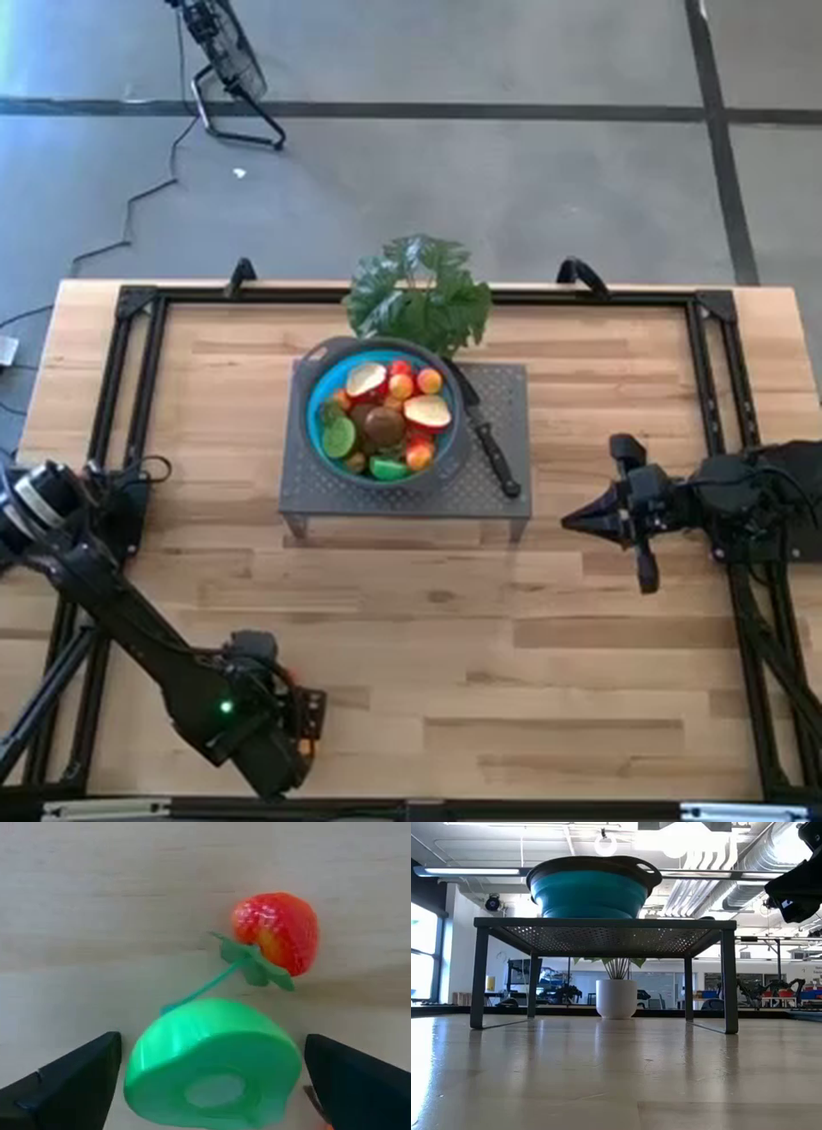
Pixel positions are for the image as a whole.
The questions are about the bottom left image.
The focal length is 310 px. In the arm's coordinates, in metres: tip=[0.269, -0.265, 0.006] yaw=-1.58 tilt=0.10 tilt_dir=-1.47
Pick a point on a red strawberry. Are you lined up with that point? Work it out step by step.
Red strawberry: at (277, 929)
Going straight down, the gripper lands at: (211, 1047)
Offset right in the image ~ 0.017 m
Offset up in the image ~ 0.042 m
Image right, in the arm's axes = (cos(yaw), sin(yaw)) = (cos(-1.58), sin(-1.58)) = (-0.009, -1.000)
Image up, in the arm's axes = (-sin(yaw), cos(yaw)) = (1.000, -0.009)
Move = offset right * image right + offset up * image up = 0.017 * (-0.009, -1.000) + 0.042 * (1.000, -0.009) = (0.042, -0.017) m
Target = tip + move = (0.269, -0.265) + (0.042, -0.017) = (0.311, -0.282) m
Length of the move = sqrt(0.042**2 + (-0.017)**2) = 0.045 m
Lined up (within 0.02 m)? 0.045 >= 0.02, so no
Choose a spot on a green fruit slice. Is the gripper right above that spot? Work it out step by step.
Green fruit slice: at (212, 1064)
Going straight down, the gripper lands at: (211, 1047)
Offset right in the image ~ -0.004 m
Offset up in the image ~ 0.006 m, ignoring height (the point only appears below the landing spot because of the viewpoint)
Image right, in the arm's axes = (cos(yaw), sin(yaw)) = (cos(-1.58), sin(-1.58)) = (-0.009, -1.000)
Image up, in the arm's axes = (-sin(yaw), cos(yaw)) = (1.000, -0.009)
Move = offset right * image right + offset up * image up = -0.004 * (-0.009, -1.000) + 0.006 * (1.000, -0.009) = (0.006, 0.004) m
Target = tip + move = (0.269, -0.265) + (0.006, 0.004) = (0.275, -0.261) m
Length of the move = sqrt(0.006**2 + 0.004**2) = 0.007 m
Lined up (within 0.02 m)? 0.007 < 0.02, so yes
